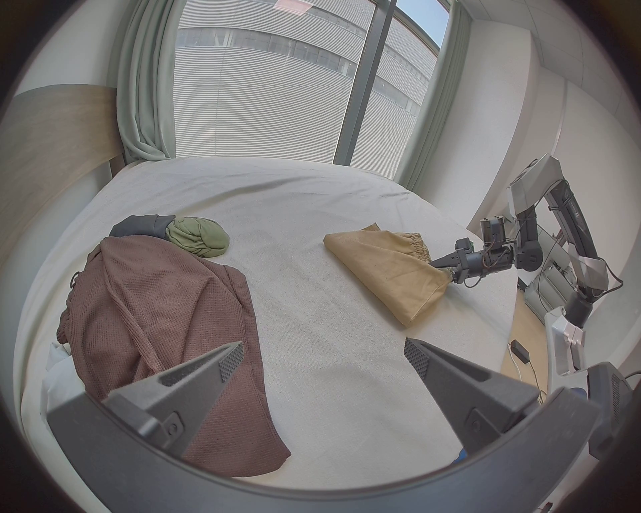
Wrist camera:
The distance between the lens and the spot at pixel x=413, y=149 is fifty-eight inches.
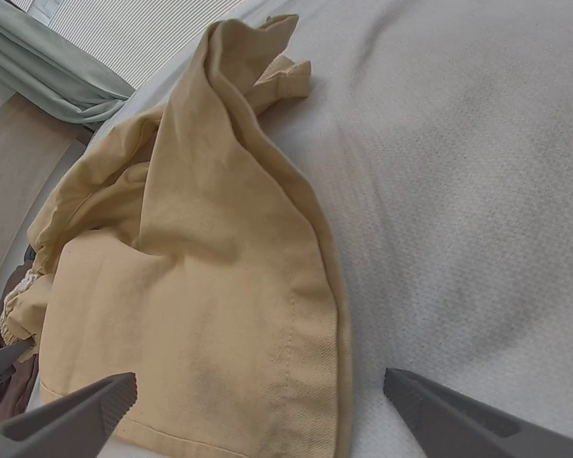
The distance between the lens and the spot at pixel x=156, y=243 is seven inches.
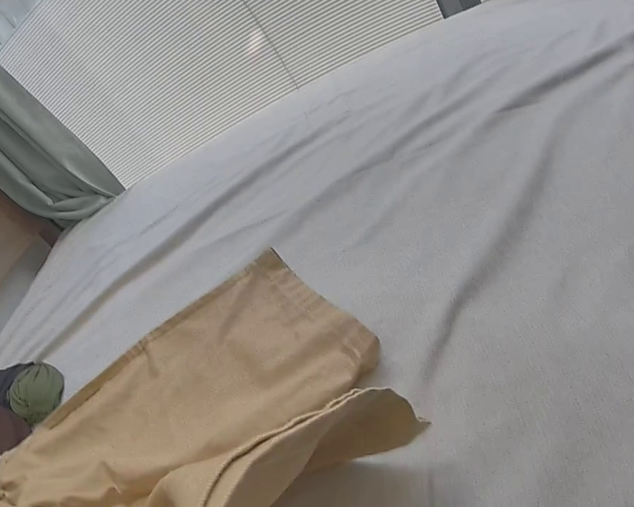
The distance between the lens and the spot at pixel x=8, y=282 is thirty-nine inches.
